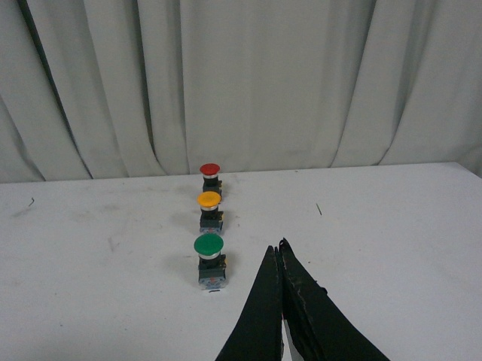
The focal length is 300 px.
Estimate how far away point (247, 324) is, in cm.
6.6
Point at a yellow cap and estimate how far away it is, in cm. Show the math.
Location: (208, 199)
Endpoints: (197, 200), (220, 200)
Apparent size = 220 - 197 = 23 px
True size ≈ 3.6 cm
Depth = focal length * true size / apparent size = 300 * 3.6 / 23 = 47.0 cm
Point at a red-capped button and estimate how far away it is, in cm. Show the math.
Location: (212, 168)
Endpoints: (199, 169), (219, 169)
Apparent size = 219 - 199 = 20 px
True size ≈ 3.7 cm
Depth = focal length * true size / apparent size = 300 * 3.7 / 20 = 55.5 cm
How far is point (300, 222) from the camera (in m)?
0.538
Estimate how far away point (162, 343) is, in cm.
35.1
